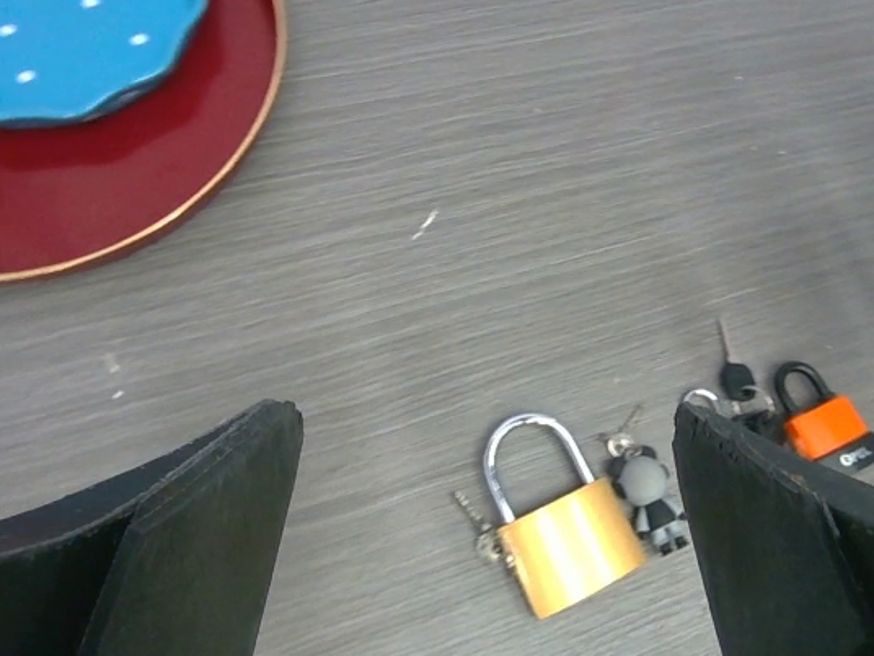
**How wide must the gripper open to fit around the large brass padlock located at (574,539)? (Unit: mm)**
65

**Let me know the depth of the orange padlock located at (830,426). (Unit: mm)**
365

**What's the 3D distance the red plate located at (160,191) to the blue dotted plate located at (77,30)? (Unit: mm)**
117

**Now find how far the grey figure keychain located at (651,493) is from the large brass padlock located at (574,539). (Unit: mm)**
51

**which is deeper the large brass padlock located at (574,539) or the blue dotted plate located at (77,30)**
blue dotted plate

